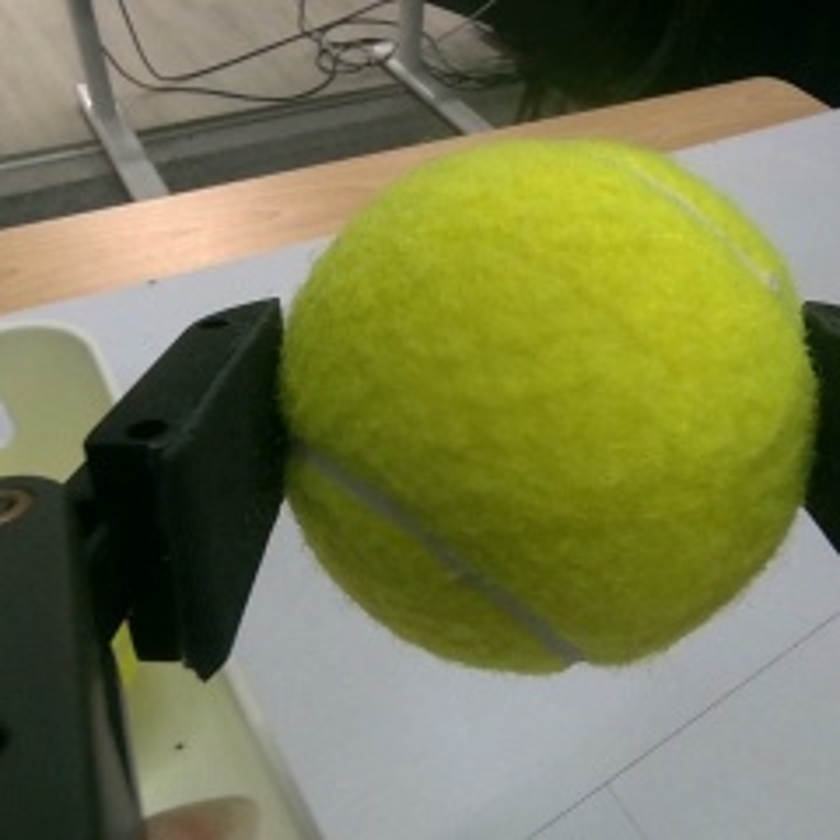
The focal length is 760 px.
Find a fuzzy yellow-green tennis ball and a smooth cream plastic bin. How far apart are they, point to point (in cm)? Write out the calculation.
Fuzzy yellow-green tennis ball: at (547, 379), depth ≈ 7.8 cm
Smooth cream plastic bin: at (8, 400), depth ≈ 22.4 cm
Offset in the image plane ≈ 14.8 cm
Depth offset = 22.4 - 7.8 = 14.6 cm
Straight-line distance = √(offset in the image plane² + depth offset²) = √(14.8² + 14.6²) = 20.8 cm
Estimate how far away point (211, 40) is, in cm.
207.1
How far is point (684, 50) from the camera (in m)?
1.580
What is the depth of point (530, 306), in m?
0.079
